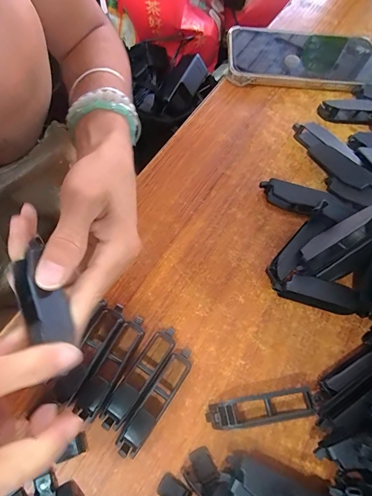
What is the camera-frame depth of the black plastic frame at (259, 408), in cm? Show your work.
Edges: (206, 419), (312, 400)
Real size parallel to the image plane ≈ 7.5 cm
Size in pixels = √((312 − 206)² + (419 − 400)²) = 108 px
Focal length ≈ 320 px
Depth = focal length × real size / size in pixels = 320 × 7.5 / 108 = 22.2 cm
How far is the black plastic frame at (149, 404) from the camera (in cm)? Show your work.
Edges: (188, 351), (120, 455)
Real size parallel to the image plane ≈ 8.5 cm
Size in pixels = √((188 − 120)² + (455 − 351)²) = 124 px
Depth = focal length × real size / size in pixels = 320 × 8.5 / 124 = 21.9 cm
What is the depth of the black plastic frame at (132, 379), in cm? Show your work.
Edges: (171, 328), (103, 427)
Real size parallel to the image plane ≈ 8.5 cm
Size in pixels = √((171 − 103)² + (427 − 328)²) = 120 px
Depth = focal length × real size / size in pixels = 320 × 8.5 / 120 = 22.7 cm
